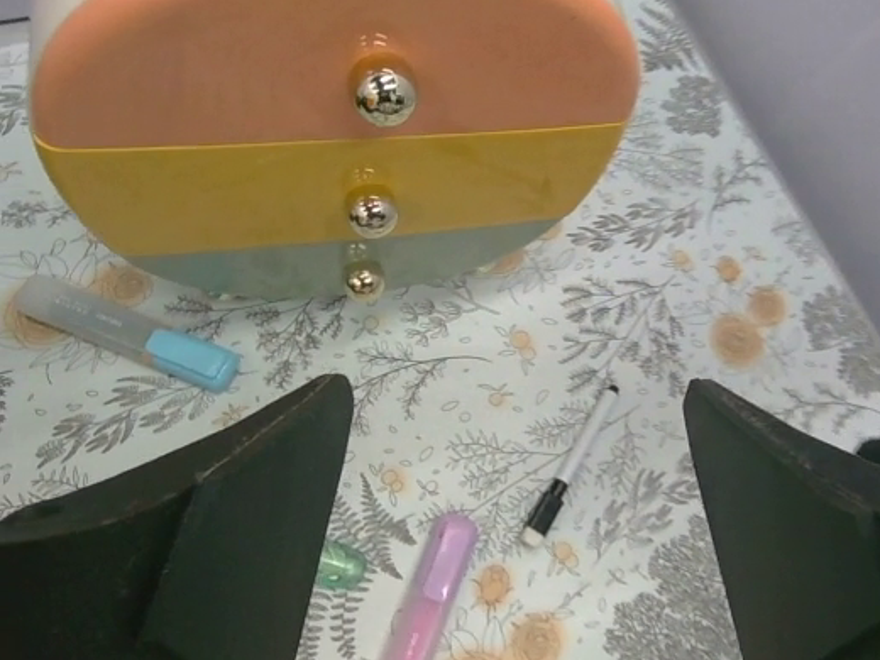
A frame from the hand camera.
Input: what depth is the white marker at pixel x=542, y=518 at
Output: 38 cm
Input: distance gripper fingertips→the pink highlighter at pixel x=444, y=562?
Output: 24 cm
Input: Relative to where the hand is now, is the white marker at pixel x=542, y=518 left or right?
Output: Right
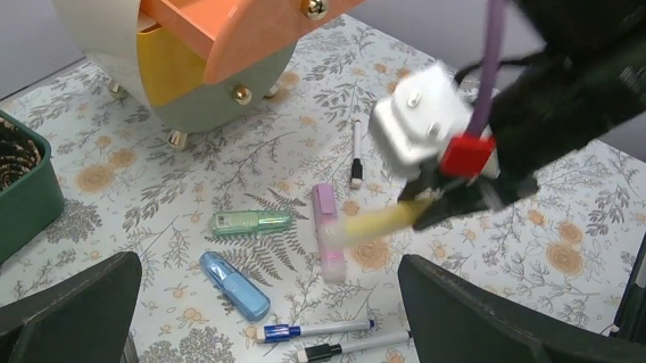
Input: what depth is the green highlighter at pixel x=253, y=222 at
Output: 47 cm
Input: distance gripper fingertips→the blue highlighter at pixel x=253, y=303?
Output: 27 cm
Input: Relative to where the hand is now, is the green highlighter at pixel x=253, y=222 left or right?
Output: Left
